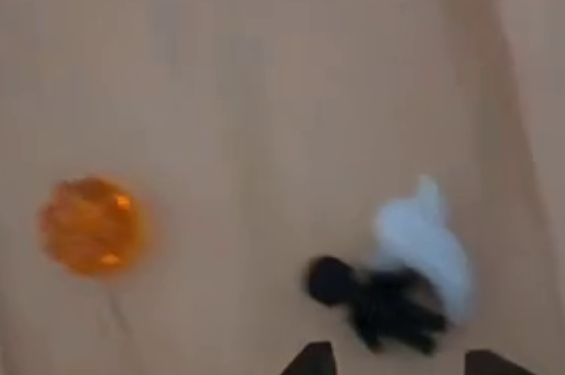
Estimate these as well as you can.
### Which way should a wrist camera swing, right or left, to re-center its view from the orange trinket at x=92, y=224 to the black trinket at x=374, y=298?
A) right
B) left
A) right

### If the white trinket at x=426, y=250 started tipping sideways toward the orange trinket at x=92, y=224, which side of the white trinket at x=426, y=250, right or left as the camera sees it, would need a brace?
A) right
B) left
B) left

